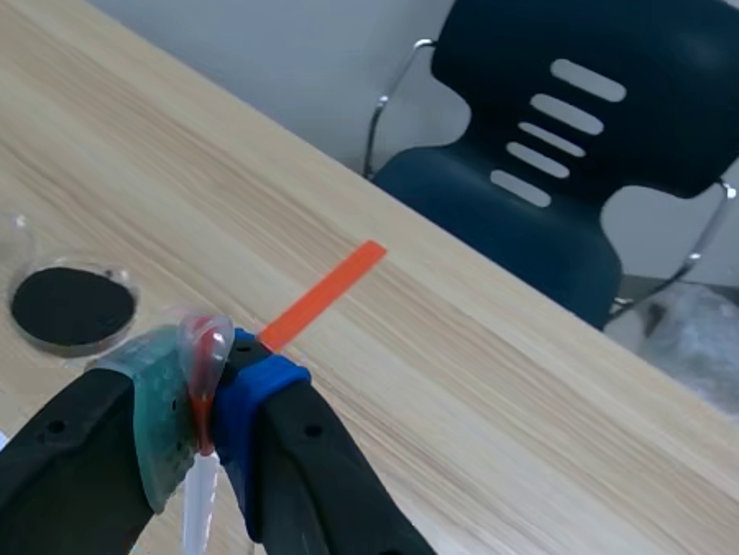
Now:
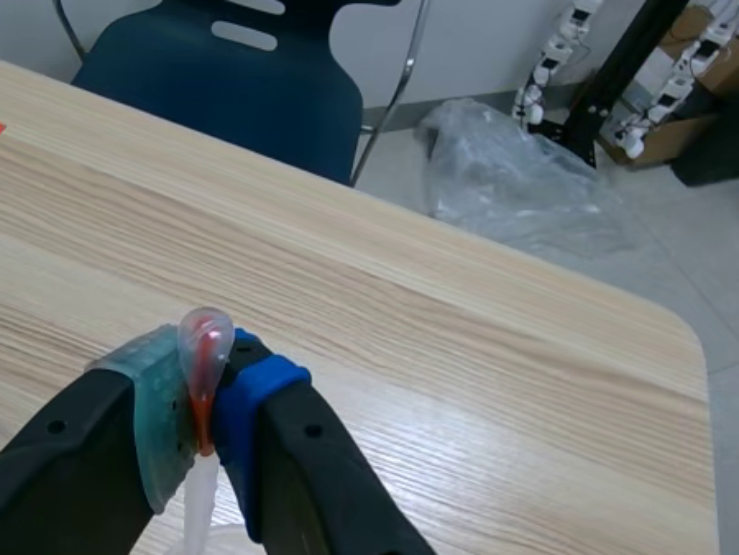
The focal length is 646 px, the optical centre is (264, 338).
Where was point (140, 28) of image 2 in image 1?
[427, 161]
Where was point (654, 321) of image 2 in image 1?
out of view
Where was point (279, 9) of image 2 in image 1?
[563, 173]
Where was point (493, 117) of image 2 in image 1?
[731, 312]
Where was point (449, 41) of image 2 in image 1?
[700, 229]
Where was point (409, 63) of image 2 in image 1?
[693, 256]
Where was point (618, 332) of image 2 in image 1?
out of view
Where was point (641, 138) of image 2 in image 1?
out of view
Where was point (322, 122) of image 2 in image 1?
[580, 285]
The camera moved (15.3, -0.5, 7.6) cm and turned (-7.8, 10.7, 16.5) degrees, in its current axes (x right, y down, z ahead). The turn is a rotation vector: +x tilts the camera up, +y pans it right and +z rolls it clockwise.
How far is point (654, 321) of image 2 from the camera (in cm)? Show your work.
In image 1: out of view, so can't triangulate
Depth by eye ≈ 45.9 cm
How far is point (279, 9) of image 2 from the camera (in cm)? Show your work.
In image 1: (563, 173)
Lens distortion: small
With the camera's turn undone = (563, 173) rotated by (7.8, -10.7, -16.5) degrees = (370, 27)
Shift in x = 370 - 279 = 91 px
Pixels from centre = 370 - 264 = 106 px
Depth = (focal length × move right - pixels from centre × move ahead) / shift = (646 × 15.3 - 106 × 7.6) / 91 = (9883.8 - 805.6) / 91 = 9078.2 / 91 = 99.8 cm
